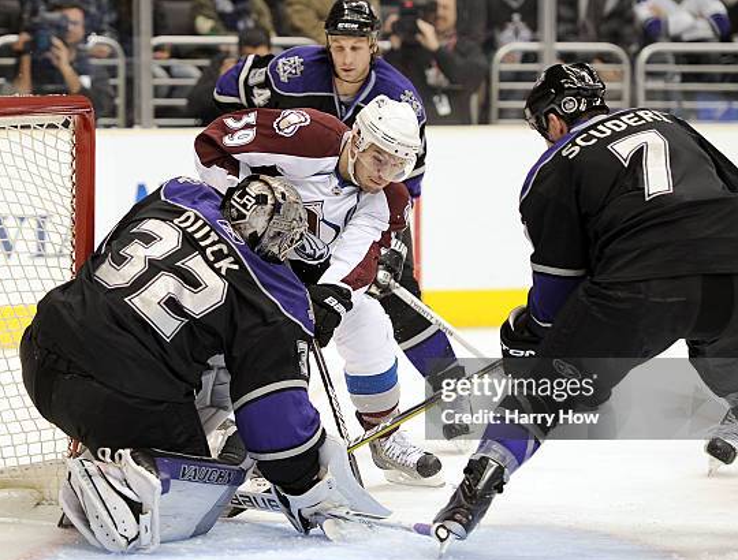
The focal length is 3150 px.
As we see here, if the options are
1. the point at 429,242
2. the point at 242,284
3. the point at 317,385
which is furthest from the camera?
the point at 429,242

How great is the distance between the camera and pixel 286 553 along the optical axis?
19.6 feet

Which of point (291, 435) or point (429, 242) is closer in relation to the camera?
point (291, 435)

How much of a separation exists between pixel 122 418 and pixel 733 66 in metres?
7.61

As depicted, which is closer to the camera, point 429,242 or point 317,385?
point 317,385

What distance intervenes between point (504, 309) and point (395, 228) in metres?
4.36

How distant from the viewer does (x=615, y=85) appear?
13.1m

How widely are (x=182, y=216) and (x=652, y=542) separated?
1192 mm

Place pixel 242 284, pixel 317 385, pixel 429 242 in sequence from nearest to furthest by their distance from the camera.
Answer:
pixel 242 284 < pixel 317 385 < pixel 429 242

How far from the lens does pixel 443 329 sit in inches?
344

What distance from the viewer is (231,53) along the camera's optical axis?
40.6ft

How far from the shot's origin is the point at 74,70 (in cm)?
1212

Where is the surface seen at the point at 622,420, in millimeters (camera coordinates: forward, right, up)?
(9206, 742, -410)

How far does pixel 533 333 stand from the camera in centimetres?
642

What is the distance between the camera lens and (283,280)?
19.5 ft

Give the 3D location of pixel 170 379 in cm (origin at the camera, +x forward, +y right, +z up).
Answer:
(588, -37, -19)

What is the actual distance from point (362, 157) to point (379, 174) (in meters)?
0.05

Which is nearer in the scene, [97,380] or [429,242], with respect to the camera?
[97,380]

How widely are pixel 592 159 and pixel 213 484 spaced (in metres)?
0.98

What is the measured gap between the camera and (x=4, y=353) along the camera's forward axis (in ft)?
24.5

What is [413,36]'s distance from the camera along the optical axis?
12.6 metres

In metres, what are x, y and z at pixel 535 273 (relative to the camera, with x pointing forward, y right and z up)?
(6.17, 0.33, 0.01)

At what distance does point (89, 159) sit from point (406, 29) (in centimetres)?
594
